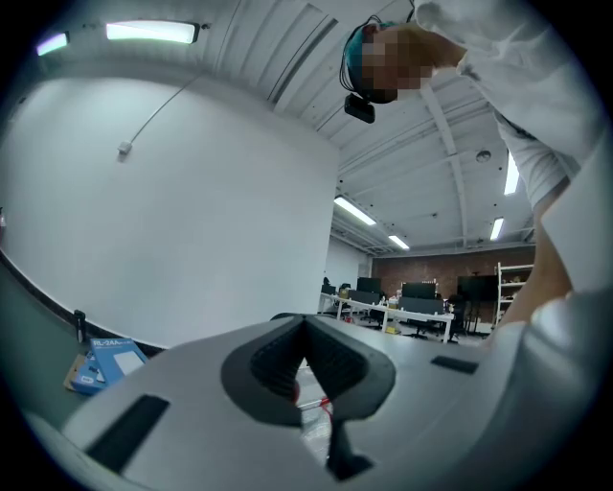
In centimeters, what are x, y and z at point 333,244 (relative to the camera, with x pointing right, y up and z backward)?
(89.2, 4.4, -455.4)

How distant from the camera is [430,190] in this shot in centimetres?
192.8

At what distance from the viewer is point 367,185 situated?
7.562ft

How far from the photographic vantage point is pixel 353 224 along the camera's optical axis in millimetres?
3810

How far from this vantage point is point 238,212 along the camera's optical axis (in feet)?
3.120

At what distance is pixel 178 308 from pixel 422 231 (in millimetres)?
4837

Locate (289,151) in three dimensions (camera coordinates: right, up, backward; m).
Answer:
(-0.154, 0.896, -1.241)

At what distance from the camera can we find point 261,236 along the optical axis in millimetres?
1036

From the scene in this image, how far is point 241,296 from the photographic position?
914 mm

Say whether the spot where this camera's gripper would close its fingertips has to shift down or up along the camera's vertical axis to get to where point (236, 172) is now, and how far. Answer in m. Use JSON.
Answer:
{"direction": "up", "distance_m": 0.601}

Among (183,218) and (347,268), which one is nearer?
(183,218)

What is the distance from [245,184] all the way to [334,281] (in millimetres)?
4023

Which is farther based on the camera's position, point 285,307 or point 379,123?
point 379,123

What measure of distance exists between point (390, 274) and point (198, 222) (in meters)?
5.508

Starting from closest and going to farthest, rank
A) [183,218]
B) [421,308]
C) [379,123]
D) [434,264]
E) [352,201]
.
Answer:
[183,218], [379,123], [421,308], [352,201], [434,264]

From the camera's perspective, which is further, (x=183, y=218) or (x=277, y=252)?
(x=277, y=252)

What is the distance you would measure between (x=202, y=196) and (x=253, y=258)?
55.2 centimetres

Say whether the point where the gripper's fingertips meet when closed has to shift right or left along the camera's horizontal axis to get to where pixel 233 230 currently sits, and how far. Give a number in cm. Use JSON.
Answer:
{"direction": "left", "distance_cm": 50.3}

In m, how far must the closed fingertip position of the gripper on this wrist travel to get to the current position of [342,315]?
4.619

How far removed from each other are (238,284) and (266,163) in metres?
0.980

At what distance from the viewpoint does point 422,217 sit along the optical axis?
2.704m

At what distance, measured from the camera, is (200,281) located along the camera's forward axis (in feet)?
2.540

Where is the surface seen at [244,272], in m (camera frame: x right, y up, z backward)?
(-0.421, -0.189, -0.943)

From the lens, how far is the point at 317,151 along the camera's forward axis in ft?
4.797

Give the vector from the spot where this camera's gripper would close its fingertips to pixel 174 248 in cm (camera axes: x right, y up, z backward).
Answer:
(-80.2, 3.3, -59.1)

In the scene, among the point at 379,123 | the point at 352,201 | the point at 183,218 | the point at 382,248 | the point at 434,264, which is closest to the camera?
the point at 183,218

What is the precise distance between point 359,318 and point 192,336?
4.560 m
